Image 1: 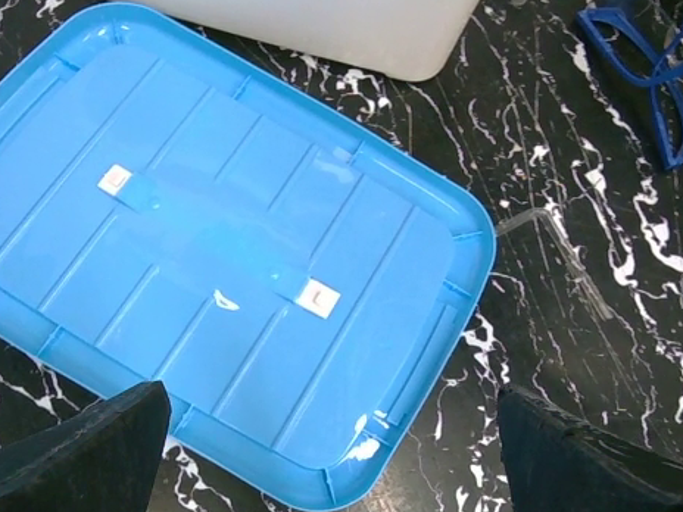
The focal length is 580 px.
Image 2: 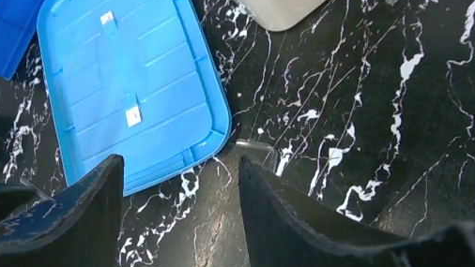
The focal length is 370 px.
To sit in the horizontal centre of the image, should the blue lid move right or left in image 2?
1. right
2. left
1. right
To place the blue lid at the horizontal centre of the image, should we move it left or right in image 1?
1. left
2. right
2. right
